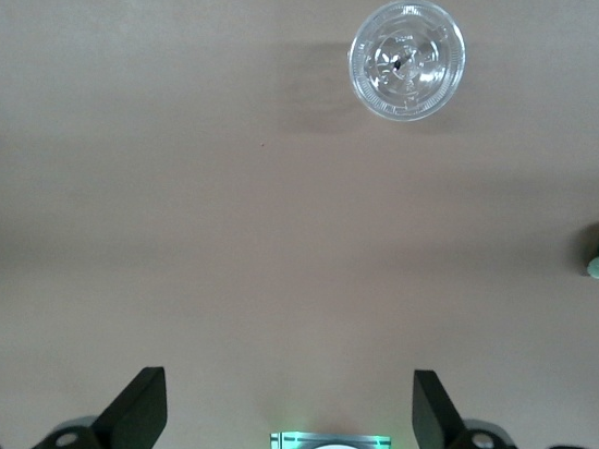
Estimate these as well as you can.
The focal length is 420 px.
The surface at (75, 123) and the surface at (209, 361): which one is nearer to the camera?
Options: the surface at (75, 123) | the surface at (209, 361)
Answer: the surface at (75, 123)
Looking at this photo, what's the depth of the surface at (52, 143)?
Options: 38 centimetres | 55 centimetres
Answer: 55 centimetres
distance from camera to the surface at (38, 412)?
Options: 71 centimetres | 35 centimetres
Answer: 71 centimetres
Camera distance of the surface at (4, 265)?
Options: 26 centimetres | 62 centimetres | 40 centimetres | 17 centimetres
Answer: 62 centimetres
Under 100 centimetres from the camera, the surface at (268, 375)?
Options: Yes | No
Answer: Yes
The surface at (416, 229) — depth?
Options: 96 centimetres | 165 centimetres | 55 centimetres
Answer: 55 centimetres
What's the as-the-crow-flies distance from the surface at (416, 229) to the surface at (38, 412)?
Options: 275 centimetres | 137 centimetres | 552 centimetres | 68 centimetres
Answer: 68 centimetres
